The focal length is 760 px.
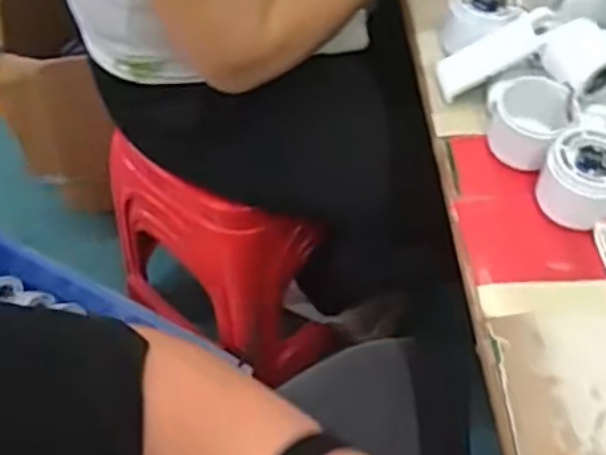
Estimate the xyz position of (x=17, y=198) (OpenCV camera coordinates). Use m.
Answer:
(-0.544, -0.055, 1.464)

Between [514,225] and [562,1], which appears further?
[562,1]

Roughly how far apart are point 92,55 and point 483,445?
0.563 metres

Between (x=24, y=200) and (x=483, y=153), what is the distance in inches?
43.43

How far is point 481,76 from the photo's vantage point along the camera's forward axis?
61.2cm

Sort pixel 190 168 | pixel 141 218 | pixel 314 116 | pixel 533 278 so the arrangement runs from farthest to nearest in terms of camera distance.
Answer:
pixel 141 218
pixel 190 168
pixel 314 116
pixel 533 278

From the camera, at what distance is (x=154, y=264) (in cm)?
127.4

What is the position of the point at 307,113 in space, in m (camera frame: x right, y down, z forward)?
(0.005, -0.119, 0.798)

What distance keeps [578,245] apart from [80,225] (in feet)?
3.841

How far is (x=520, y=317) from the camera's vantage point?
0.497 meters

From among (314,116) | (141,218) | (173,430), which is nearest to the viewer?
(173,430)

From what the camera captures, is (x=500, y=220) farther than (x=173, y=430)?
Yes

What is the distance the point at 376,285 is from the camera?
98.1 cm

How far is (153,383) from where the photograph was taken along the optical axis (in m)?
0.439

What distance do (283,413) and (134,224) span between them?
0.688 m

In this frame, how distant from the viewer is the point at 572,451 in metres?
0.447

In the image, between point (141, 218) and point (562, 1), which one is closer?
point (562, 1)

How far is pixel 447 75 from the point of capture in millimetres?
629

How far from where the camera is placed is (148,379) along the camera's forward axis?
1.443ft

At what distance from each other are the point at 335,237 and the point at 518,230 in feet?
1.303

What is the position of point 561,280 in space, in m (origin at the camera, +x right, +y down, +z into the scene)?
(0.179, 0.036, 0.521)

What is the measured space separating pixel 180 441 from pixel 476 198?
0.929 feet

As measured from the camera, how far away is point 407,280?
948 millimetres
